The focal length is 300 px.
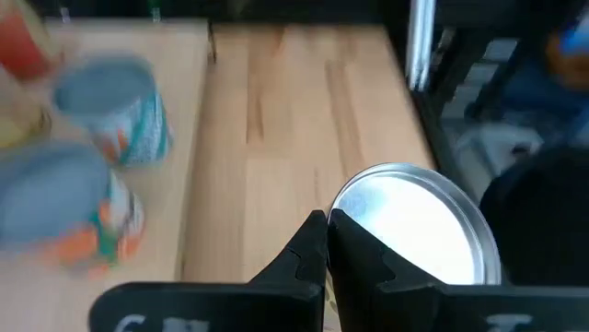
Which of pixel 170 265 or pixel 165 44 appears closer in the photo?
pixel 170 265

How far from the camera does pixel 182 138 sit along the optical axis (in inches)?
9.82

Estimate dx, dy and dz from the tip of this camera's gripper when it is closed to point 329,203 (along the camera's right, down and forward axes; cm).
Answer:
(1.9, 1.2, 16.6)

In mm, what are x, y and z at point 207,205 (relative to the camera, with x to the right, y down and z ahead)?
(-80, 32, 266)

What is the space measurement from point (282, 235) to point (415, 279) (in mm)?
203

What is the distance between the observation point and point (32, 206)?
15.9 centimetres

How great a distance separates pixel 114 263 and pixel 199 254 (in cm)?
6.5

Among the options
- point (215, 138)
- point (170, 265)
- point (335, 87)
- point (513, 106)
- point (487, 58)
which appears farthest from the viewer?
point (513, 106)

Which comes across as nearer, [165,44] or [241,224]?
[241,224]

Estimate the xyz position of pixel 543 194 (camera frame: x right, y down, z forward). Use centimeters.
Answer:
(42.0, 4.2, 50.2)

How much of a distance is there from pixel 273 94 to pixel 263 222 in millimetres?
155

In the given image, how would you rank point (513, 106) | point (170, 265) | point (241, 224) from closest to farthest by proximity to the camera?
1. point (170, 265)
2. point (241, 224)
3. point (513, 106)

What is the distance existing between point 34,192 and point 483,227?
22.9 cm

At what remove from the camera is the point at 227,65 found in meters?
0.36

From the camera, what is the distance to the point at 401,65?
1.253 ft

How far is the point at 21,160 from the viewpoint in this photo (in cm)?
16.7

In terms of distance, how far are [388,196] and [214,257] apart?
16.9 centimetres

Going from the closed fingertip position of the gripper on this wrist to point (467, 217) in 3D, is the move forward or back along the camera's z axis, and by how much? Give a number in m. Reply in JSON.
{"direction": "forward", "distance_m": 0.021}

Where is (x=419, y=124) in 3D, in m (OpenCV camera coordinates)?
(0.138, -0.051, 0.335)

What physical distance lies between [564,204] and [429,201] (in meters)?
0.49

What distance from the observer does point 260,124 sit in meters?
0.32

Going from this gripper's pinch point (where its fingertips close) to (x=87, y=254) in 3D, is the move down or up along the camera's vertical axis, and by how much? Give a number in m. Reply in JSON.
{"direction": "down", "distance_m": 0.030}

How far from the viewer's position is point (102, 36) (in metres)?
0.31

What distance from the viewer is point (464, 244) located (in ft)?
0.42

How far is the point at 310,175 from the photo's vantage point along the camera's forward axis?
289 millimetres

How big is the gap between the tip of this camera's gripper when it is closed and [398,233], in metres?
0.04

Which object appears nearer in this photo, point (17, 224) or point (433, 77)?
point (17, 224)
